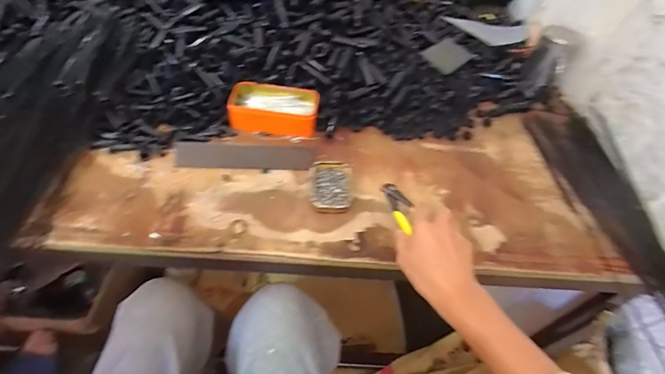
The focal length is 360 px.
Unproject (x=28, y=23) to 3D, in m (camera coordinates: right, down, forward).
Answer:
(-0.582, -0.313, 0.693)

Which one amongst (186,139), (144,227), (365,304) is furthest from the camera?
(365,304)

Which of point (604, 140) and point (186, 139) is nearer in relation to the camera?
point (186, 139)

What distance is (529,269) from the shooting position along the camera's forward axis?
507 mm

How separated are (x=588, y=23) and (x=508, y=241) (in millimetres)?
511

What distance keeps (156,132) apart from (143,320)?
0.958 feet

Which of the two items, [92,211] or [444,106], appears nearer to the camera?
[92,211]

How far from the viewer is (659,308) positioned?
0.524m

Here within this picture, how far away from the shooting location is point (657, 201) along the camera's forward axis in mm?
547

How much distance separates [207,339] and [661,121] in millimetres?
769

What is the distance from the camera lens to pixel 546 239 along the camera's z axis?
0.537 m

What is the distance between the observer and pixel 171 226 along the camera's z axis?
1.627 feet

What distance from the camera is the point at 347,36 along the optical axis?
0.707m

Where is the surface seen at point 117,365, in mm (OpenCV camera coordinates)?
(-272, 225, 457)

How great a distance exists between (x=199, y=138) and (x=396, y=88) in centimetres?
35.7

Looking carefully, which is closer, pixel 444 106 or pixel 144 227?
pixel 144 227

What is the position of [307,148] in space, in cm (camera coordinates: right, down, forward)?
(-4.4, -6.7, 62.5)

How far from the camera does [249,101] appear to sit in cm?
62.6

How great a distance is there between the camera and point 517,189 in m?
0.596

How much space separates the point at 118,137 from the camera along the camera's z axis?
581mm

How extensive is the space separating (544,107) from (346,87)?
0.413 m

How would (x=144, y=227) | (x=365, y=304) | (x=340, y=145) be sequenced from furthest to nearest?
1. (x=365, y=304)
2. (x=340, y=145)
3. (x=144, y=227)

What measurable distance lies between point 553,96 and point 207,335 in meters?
0.803
